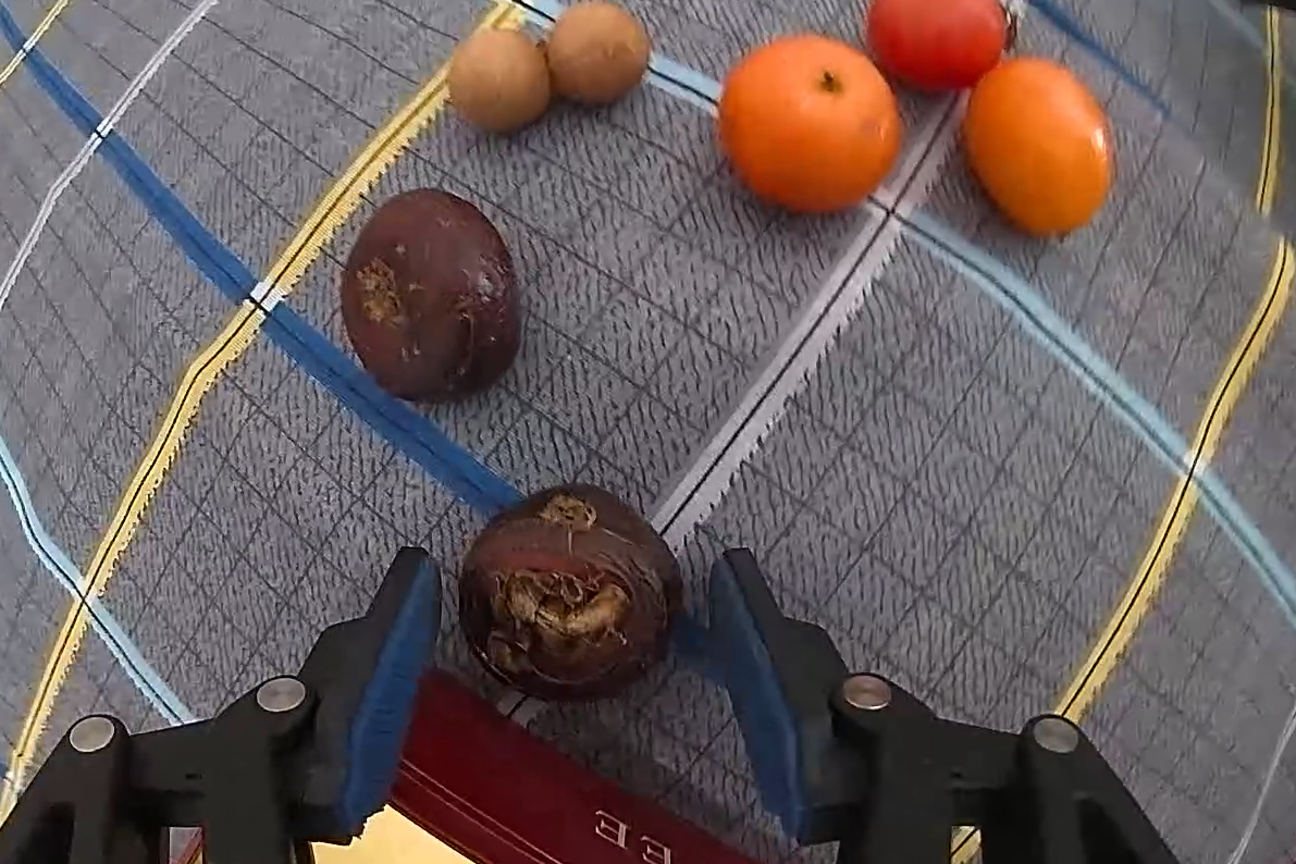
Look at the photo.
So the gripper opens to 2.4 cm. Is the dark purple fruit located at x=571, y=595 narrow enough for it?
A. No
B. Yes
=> A
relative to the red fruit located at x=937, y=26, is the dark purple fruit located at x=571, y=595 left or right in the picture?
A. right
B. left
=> B
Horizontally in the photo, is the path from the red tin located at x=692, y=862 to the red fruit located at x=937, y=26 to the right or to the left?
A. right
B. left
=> A
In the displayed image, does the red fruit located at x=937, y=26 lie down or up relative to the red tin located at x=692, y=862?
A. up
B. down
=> A
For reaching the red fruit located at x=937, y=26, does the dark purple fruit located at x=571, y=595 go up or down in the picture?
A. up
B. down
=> A
